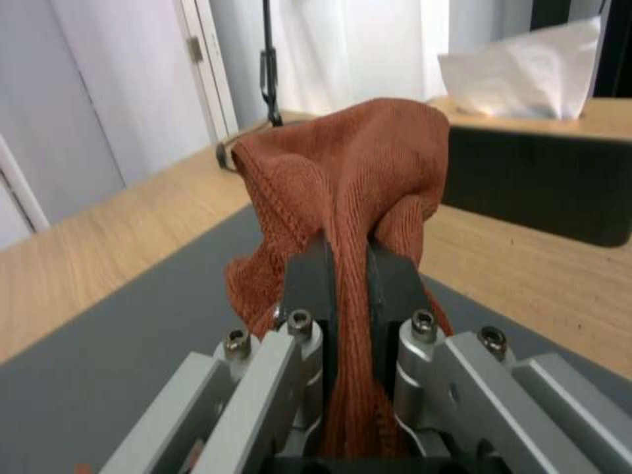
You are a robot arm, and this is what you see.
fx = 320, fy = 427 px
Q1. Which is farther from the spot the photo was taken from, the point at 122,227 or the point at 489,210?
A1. the point at 122,227

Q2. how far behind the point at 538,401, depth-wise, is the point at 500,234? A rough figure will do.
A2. 301 mm

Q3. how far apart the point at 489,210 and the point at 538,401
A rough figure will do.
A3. 347 mm

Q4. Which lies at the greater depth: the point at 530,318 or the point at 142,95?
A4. the point at 142,95

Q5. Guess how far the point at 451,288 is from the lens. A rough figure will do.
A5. 325 mm

